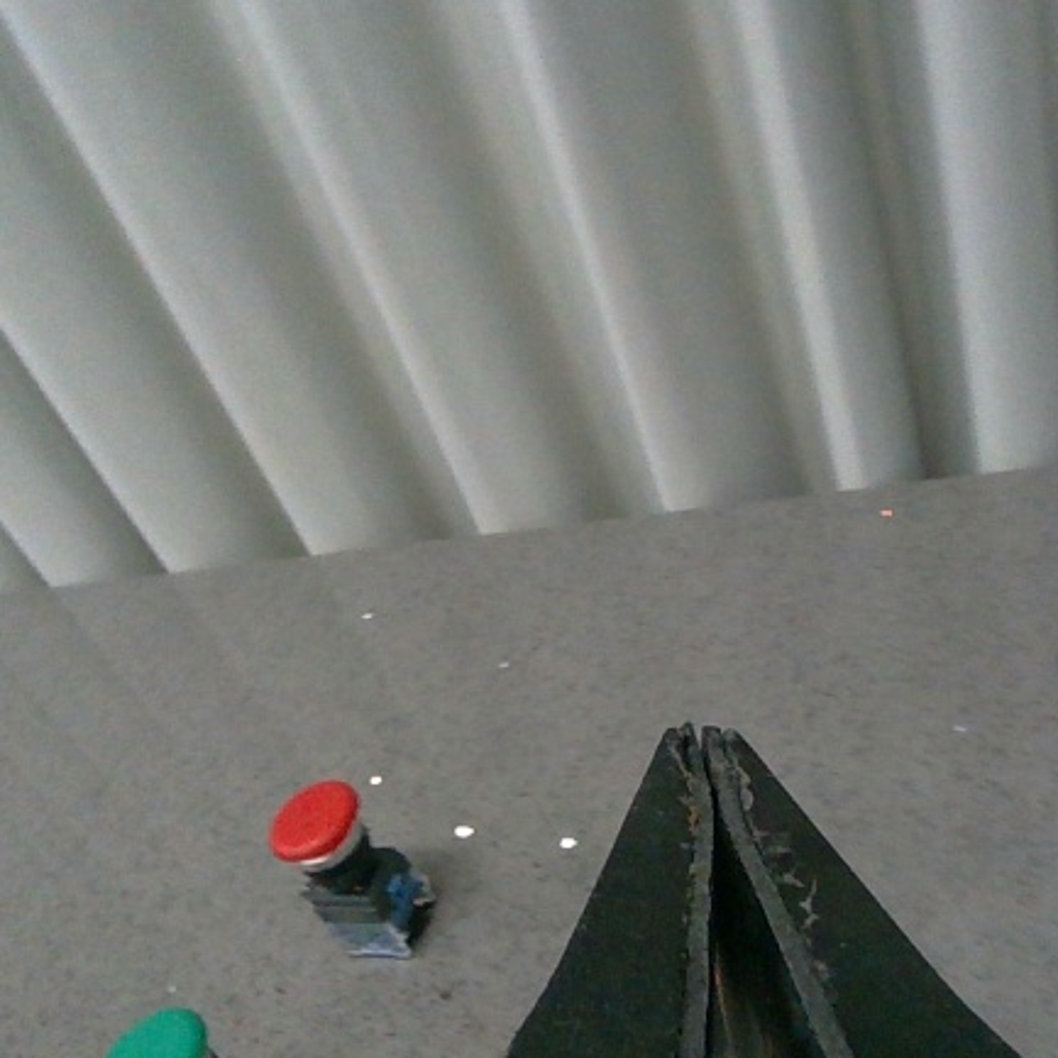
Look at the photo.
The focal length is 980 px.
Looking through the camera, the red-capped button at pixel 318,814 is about 15in away.
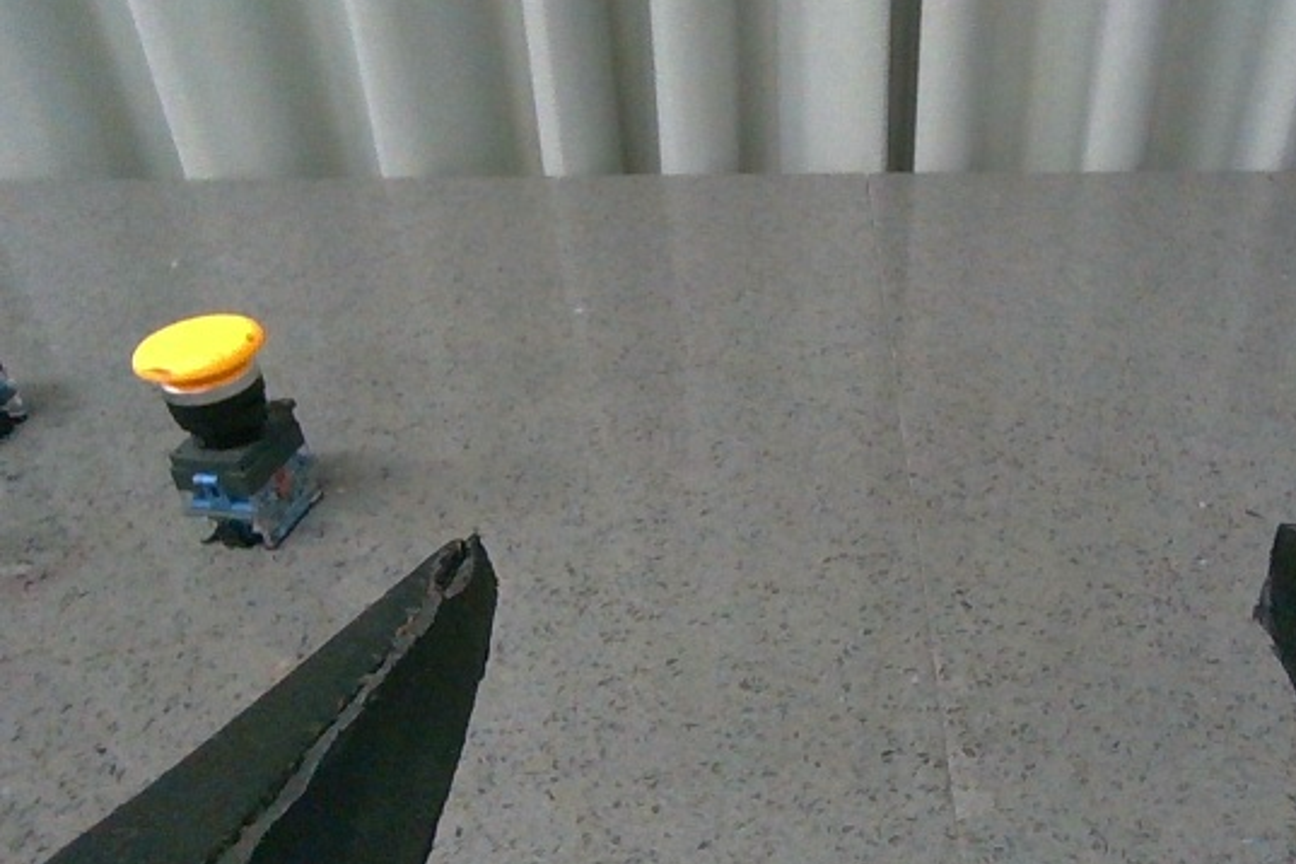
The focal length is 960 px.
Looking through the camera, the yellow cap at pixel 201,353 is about 12in away.
